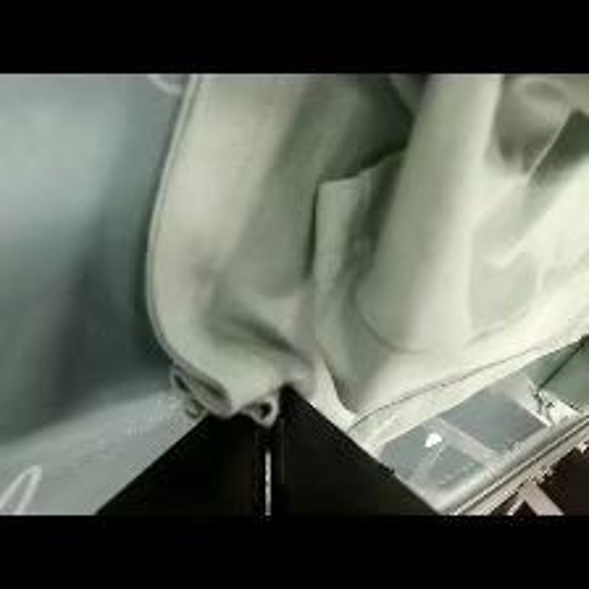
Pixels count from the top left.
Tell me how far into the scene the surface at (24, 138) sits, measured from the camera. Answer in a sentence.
In this image, the depth of the surface at (24, 138) is roughly 0.090 m.
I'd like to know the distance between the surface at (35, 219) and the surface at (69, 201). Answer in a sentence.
Between the surface at (35, 219) and the surface at (69, 201), the distance is 0.006 m.
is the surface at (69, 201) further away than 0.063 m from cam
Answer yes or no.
yes
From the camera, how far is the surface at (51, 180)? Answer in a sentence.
The depth of the surface at (51, 180) is 0.097 m.
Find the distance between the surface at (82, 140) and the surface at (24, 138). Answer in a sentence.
The segment joining the surface at (82, 140) and the surface at (24, 138) has a length of 0.009 m.
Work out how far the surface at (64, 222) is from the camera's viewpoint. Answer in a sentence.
The camera's distance to the surface at (64, 222) comes out to 0.103 m.
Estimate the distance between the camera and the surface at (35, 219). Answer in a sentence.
Relative to the camera, the surface at (35, 219) sits at a depth of 0.099 m.
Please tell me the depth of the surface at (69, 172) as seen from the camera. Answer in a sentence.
The surface at (69, 172) sits 0.098 m from the camera.
